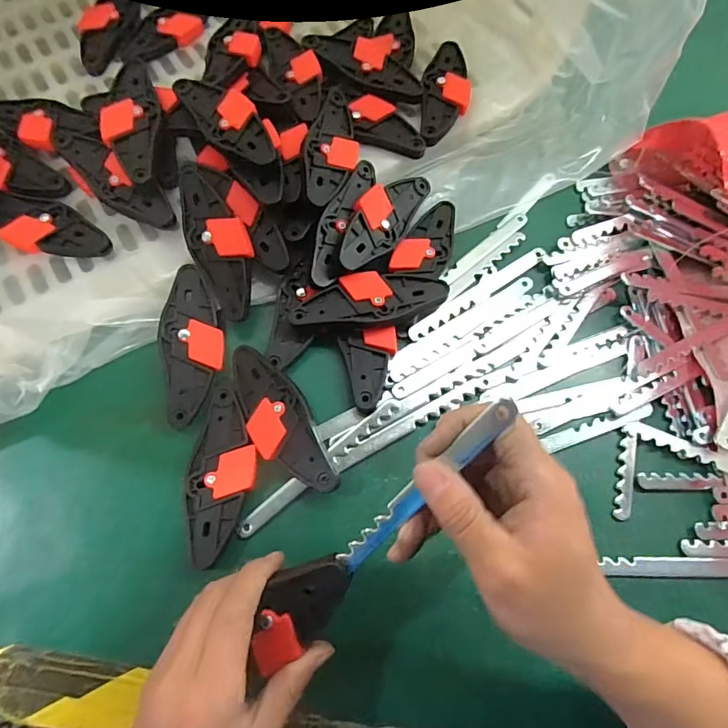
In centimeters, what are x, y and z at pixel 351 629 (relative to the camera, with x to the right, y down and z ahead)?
(-0.9, 18.0, 32.2)

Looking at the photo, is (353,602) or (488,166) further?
(488,166)

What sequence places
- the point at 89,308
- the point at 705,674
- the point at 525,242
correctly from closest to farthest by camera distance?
1. the point at 705,674
2. the point at 89,308
3. the point at 525,242

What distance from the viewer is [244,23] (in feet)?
1.481

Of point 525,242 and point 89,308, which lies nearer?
point 89,308

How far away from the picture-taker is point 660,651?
0.743ft

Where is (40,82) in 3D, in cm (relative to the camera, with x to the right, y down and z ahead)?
(-30.9, -26.9, 45.4)

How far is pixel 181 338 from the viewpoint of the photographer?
1.207 ft

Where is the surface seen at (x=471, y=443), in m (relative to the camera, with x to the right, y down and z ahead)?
(0.053, 0.039, 0.234)

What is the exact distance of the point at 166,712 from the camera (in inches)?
9.06

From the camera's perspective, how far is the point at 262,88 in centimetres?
41.8

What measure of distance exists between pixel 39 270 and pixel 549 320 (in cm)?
42.2

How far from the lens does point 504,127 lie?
1.504ft

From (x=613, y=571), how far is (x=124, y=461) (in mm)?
364

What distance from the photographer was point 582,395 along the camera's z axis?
0.381 meters

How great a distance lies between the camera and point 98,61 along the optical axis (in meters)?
0.456

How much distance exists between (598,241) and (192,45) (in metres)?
0.432

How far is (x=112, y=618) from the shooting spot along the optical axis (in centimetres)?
32.0

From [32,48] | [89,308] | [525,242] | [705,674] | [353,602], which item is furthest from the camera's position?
[32,48]

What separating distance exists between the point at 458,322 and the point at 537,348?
0.068 metres

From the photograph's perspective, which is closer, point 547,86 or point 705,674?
point 705,674

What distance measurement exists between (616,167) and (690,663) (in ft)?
1.319

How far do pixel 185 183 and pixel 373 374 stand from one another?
0.216m
